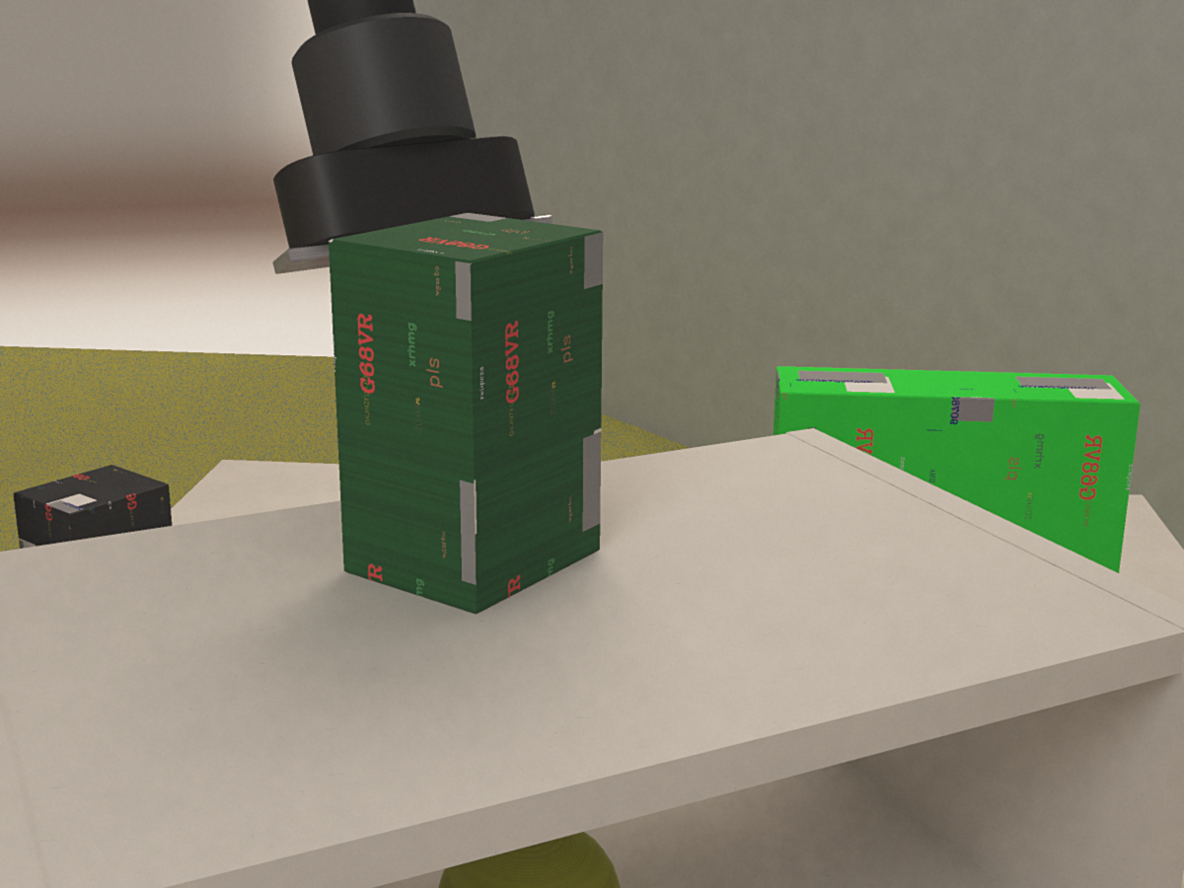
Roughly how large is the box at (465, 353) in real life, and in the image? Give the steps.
Real size ≈ 14.8 cm
Endpoints: (465, 213), (465, 610)
Apparent size = 610 - 213 = 397 px
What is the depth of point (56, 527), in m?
0.912
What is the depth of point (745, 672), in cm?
47.7
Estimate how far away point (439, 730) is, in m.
0.439
